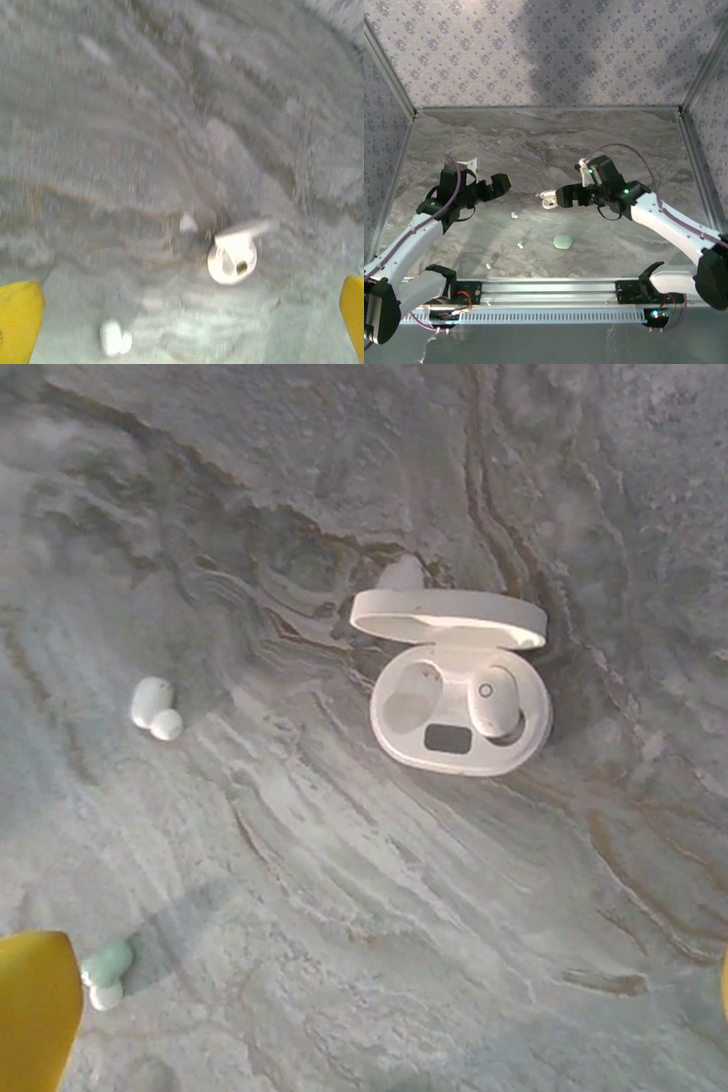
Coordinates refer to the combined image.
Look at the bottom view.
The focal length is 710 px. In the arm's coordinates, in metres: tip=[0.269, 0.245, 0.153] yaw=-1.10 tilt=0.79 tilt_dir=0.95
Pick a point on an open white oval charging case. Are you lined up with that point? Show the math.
Open white oval charging case: pixel (450, 758)
Going straight down, the gripper lands at: (593, 903)
Gap right in the picture ≈ -0.037 m
Gap up in the picture ≈ 0.045 m
Picture right, in the arm's axes = (cos(yaw), sin(yaw)) = (cos(-1.10), sin(-1.10)) = (0.454, -0.891)
Picture up, in the arm's axes = (-sin(yaw), cos(yaw)) = (0.891, 0.454)
Move = gap right * picture right + gap up * picture up = -0.037 * (0.454, -0.891) + 0.045 * (0.891, 0.454) = (0.023, 0.053) m
Target = tip + move = (0.269, 0.245) + (0.023, 0.053) = (0.292, 0.298) m
Distance to move = sqrt(0.023^2 + 0.053^2) = 0.058 m
Lined up (within 0.02 m)? 0.058 >= 0.02, so no
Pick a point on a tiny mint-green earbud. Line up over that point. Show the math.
Tiny mint-green earbud: pixel (105, 970)
Going straight down, the gripper lands at: (593, 903)
Gap right in the picture ≈ -0.188 m
Gap up in the picture ≈ -0.025 m
Picture right, in the arm's axes = (cos(yaw), sin(yaw)) = (cos(-1.10), sin(-1.10)) = (0.454, -0.891)
Picture up, in the arm's axes = (-sin(yaw), cos(yaw)) = (0.891, 0.454)
Move = gap right * picture right + gap up * picture up = -0.188 * (0.454, -0.891) + (-0.025) * (0.891, 0.454) = (-0.108, 0.156) m
Target = tip + move = (0.269, 0.245) + (-0.108, 0.156) = (0.161, 0.401) m
Distance to move = sqrt((-0.108)^2 + 0.156^2) = 0.190 m
Already lined up (within 0.02 m)? 0.190 >= 0.02, so no
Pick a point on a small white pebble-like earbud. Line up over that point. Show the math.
Small white pebble-like earbud: pixel (154, 706)
Going straight down, the gripper lands at: (593, 903)
Gap right in the picture ≈ -0.165 m
Gap up in the picture ≈ 0.077 m
Picture right, in the arm's axes = (cos(yaw), sin(yaw)) = (cos(-1.10), sin(-1.10)) = (0.454, -0.891)
Picture up, in the arm's axes = (-sin(yaw), cos(yaw)) = (0.891, 0.454)
Move = gap right * picture right + gap up * picture up = -0.165 * (0.454, -0.891) + 0.077 * (0.891, 0.454) = (-0.006, 0.182) m
Target = tip + move = (0.269, 0.245) + (-0.006, 0.182) = (0.263, 0.427) m
Distance to move = sqrt((-0.006)^2 + 0.182^2) = 0.182 m
Already lined up (within 0.02 m)? 0.182 >= 0.02, so no
